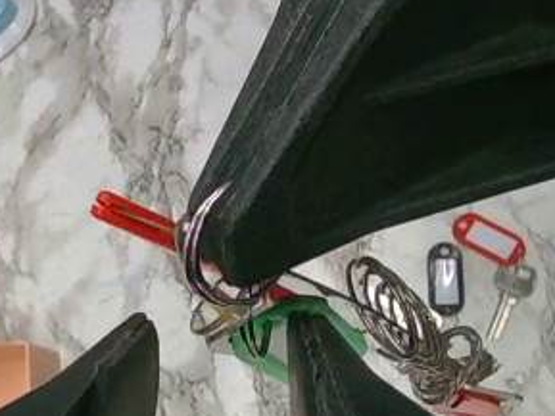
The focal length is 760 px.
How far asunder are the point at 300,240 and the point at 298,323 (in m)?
0.017

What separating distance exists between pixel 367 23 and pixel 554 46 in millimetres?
40

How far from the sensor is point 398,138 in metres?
0.135

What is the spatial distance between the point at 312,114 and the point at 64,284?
470 millimetres

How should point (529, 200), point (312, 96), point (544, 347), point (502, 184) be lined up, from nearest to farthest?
point (312, 96) < point (502, 184) < point (544, 347) < point (529, 200)

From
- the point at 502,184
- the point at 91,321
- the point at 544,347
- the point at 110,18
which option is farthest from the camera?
the point at 110,18

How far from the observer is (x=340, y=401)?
3.75 inches

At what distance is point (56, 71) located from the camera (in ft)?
2.039

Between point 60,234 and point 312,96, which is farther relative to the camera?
point 60,234

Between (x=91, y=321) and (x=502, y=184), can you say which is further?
(x=91, y=321)

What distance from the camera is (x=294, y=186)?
124 mm

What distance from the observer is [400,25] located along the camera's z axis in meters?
0.127

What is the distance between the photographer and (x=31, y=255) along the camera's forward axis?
0.570m

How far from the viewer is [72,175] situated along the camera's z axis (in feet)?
1.919

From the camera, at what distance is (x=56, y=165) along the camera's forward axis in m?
0.591

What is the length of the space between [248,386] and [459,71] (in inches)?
15.49

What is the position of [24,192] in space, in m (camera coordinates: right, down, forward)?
(-0.201, -0.012, 0.590)

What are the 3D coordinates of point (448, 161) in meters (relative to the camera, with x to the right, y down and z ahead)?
(0.032, -0.009, 0.145)

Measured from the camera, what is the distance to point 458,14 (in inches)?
5.28

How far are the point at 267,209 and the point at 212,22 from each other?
50.1cm

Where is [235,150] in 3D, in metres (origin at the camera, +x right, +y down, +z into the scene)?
(-0.007, -0.010, 0.128)

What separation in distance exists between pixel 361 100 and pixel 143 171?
1.501ft

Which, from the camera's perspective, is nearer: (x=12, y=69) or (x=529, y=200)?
(x=529, y=200)
